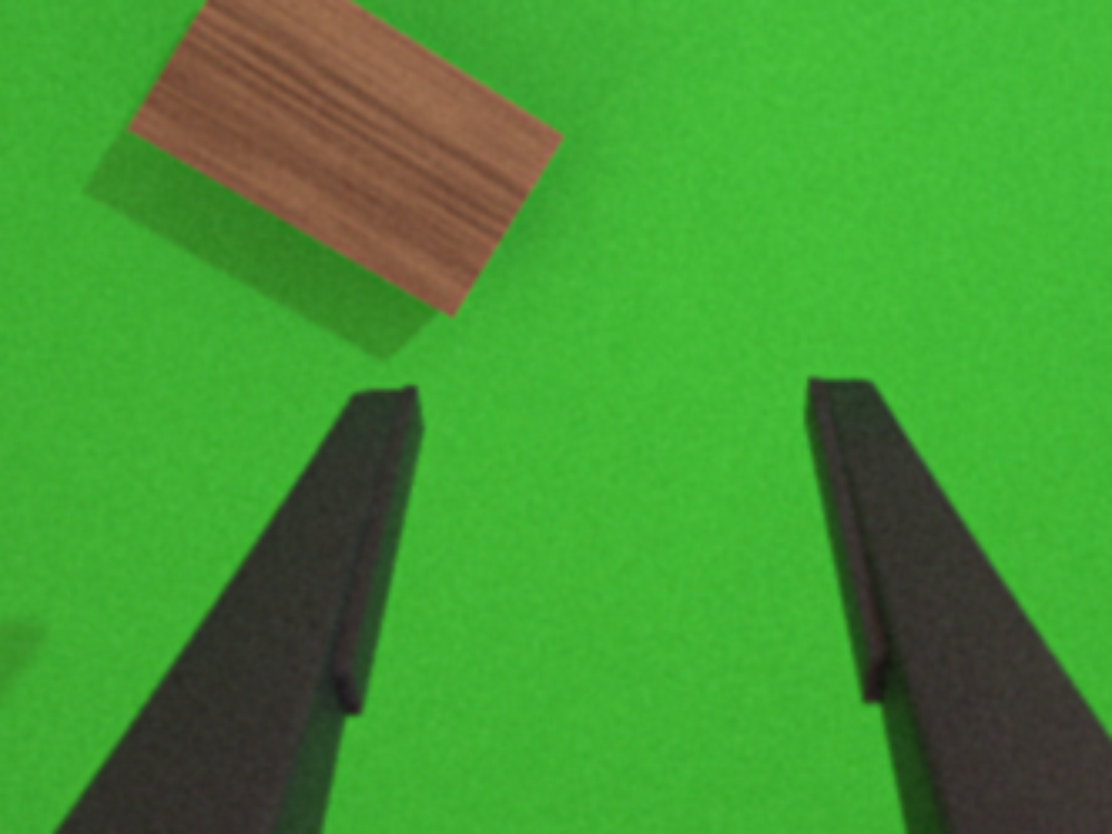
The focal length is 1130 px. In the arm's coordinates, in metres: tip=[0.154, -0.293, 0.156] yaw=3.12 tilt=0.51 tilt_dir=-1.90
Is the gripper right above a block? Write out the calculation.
Block: pixel (346, 128)
Going straight down, the gripper lands at: (520, 274)
Gap right in the picture ≈ -0.031 m
Gap up in the picture ≈ 0.028 m
Picture right, in the arm's axes = (cos(yaw), sin(yaw)) = (cos(3.12), sin(3.12)) = (-1.000, 0.022)
Picture up, in the arm's axes = (-sin(yaw), cos(yaw)) = (-0.022, -1.000)
Move = gap right × picture right + gap up × picture up = -0.031 × (-1.000, 0.022) + 0.028 × (-0.022, -1.000) = (0.030, -0.029) m
Target = tip + move = (0.154, -0.293) + (0.030, -0.029) = (0.184, -0.322) m
Distance to move = √(0.030² + (-0.029)²) = 0.042 m
Lined up (within 0.02 m)? 0.042 ≥ 0.02, so no
